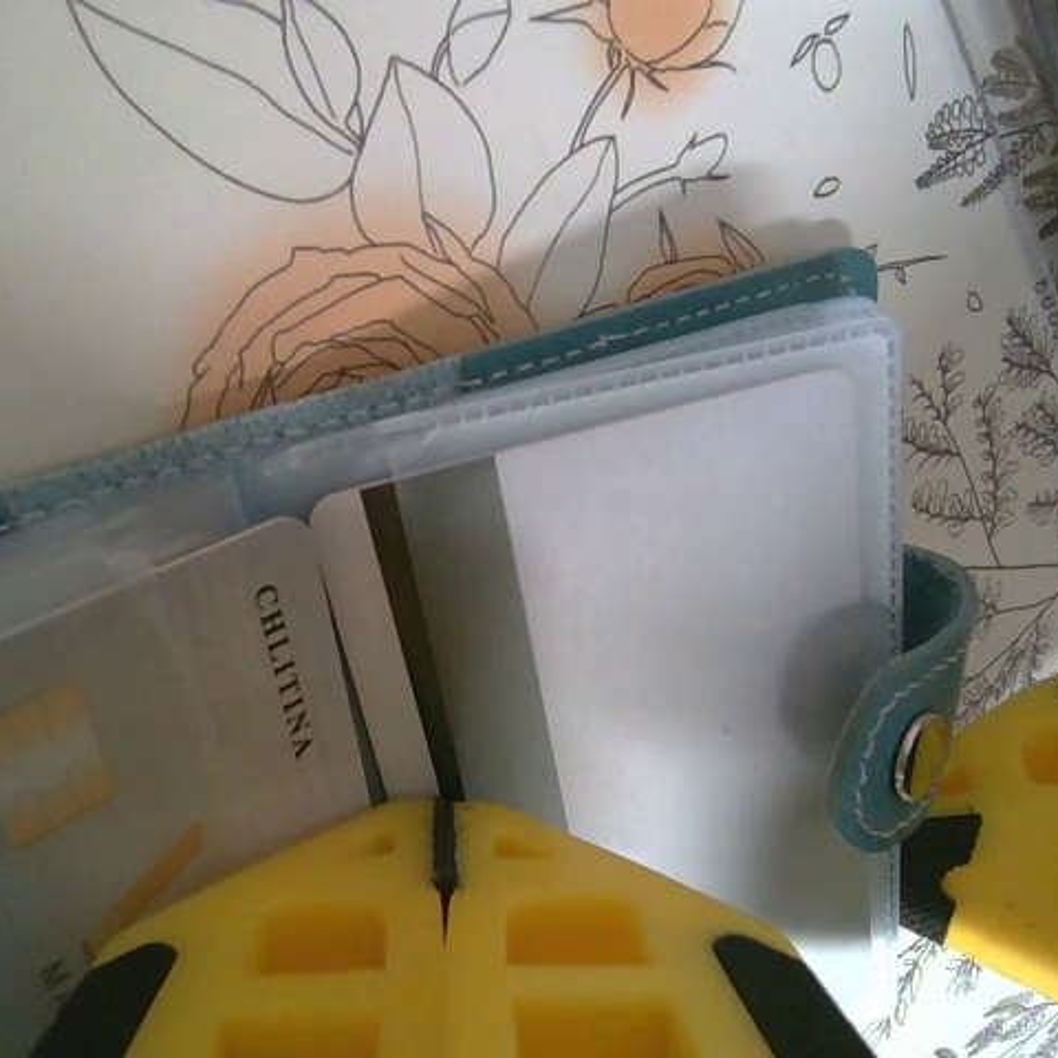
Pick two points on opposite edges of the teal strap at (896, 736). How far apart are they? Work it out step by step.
Actual size ~ 3.4 cm
Endpoints: (864, 849), (947, 559)
Apparent size = sqrt((947 - 864)**2 + (849 - 559)**2) = 302 px
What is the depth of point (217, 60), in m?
0.07
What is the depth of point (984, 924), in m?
0.11
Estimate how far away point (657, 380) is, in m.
0.08
